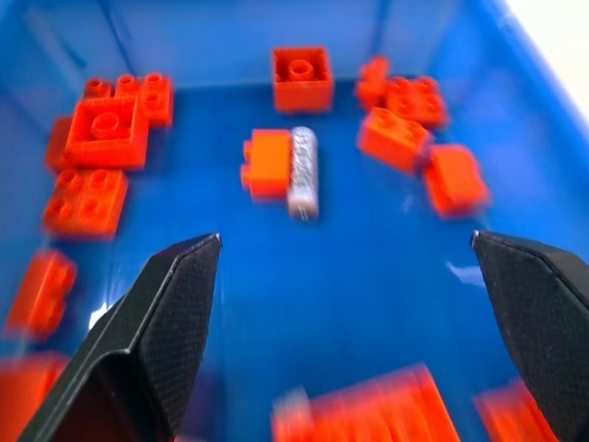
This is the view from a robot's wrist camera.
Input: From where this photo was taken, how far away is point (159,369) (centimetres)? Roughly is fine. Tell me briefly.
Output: That's 6cm.
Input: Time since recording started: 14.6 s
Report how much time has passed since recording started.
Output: 14.6 s have passed since recording started.
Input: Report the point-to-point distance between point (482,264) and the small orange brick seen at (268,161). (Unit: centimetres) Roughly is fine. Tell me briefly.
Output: Around 11cm, point to point.
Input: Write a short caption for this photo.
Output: Toy bricks in a blue bin
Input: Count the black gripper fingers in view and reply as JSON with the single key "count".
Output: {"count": 2}
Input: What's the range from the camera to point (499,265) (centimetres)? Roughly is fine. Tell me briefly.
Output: 9cm from the camera.
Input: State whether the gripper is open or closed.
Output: The gripper is open.
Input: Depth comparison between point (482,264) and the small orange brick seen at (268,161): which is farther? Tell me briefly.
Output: The farther one is the small orange brick seen at (268,161).
